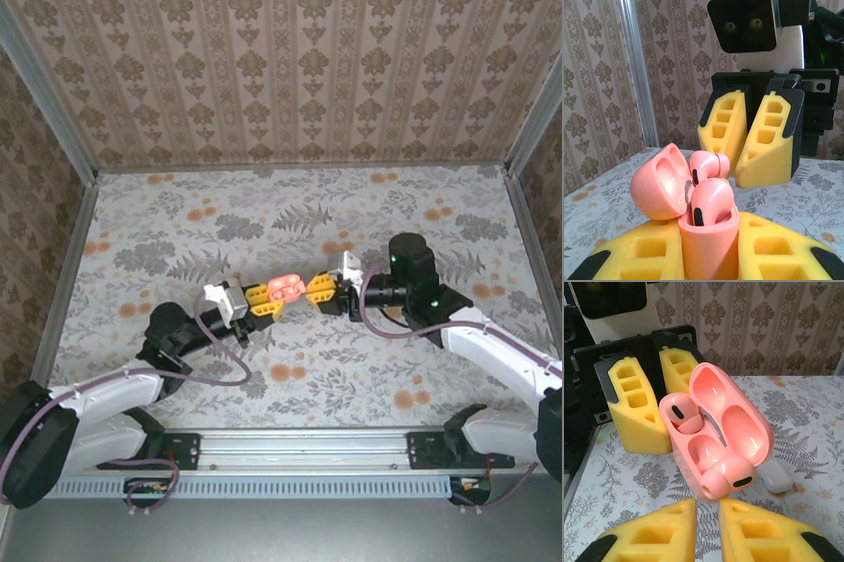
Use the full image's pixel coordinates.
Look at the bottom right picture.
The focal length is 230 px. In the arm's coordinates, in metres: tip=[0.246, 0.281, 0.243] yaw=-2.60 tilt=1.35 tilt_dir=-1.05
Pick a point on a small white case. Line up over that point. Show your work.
Small white case: at (774, 477)
Where the gripper would land: (708, 508)
Offset right in the image ≈ 0.129 m
Offset up in the image ≈ 0.183 m
Image right, in the arm's axes = (cos(yaw), sin(yaw)) = (cos(-2.60), sin(-2.60)) = (-0.857, -0.516)
Image up, in the arm's axes = (-sin(yaw), cos(yaw)) = (0.516, -0.857)
Move = offset right · image right + offset up · image up = 0.129 · (-0.857, -0.516) + 0.183 · (0.516, -0.857) = (-0.016, -0.223) m
Goal = tip + move = (0.246, 0.281) + (-0.016, -0.223) = (0.230, 0.058) m
Length of the move = √((-0.016)² + (-0.223)²) = 0.224 m
Lined up to begin with (within 0.02 m)? 0.224 ≥ 0.02, so no
